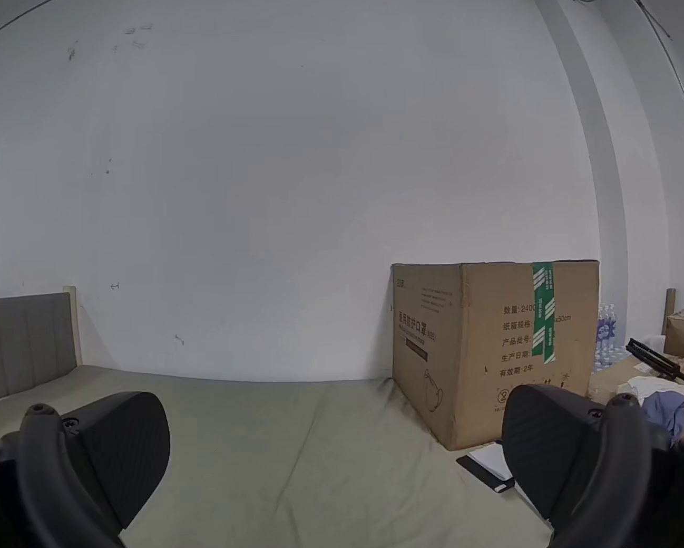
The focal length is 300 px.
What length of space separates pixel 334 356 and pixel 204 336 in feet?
1.846

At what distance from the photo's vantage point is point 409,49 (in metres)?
1.281

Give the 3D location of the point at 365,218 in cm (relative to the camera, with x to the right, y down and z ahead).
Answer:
(10.4, -23.9, 126.7)

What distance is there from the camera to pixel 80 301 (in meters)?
1.087

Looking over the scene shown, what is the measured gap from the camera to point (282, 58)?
1.194 metres

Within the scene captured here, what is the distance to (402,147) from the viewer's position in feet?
4.212

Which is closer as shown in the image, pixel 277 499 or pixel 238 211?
pixel 277 499

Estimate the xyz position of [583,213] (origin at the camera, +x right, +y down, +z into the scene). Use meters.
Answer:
(1.528, -0.347, 1.473)

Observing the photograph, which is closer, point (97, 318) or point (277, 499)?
point (277, 499)

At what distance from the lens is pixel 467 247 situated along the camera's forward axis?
1337 millimetres

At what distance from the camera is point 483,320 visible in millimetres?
677

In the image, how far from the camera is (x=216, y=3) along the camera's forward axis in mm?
1125

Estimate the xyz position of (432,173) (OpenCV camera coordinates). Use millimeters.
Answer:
(426, -461, 1306)

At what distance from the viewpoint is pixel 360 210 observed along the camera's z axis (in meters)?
1.262

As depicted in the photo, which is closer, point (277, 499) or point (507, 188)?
point (277, 499)

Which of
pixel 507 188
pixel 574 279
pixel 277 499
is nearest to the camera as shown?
pixel 277 499

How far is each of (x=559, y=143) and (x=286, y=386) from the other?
6.733 feet

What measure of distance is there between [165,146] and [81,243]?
63.7 centimetres

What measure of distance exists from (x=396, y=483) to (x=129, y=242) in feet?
4.446

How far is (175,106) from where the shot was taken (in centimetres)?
113.2

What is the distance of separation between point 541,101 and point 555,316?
1557mm

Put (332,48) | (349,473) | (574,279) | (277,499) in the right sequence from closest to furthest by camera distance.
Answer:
(277,499) → (349,473) → (574,279) → (332,48)

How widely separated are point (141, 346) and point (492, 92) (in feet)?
7.366
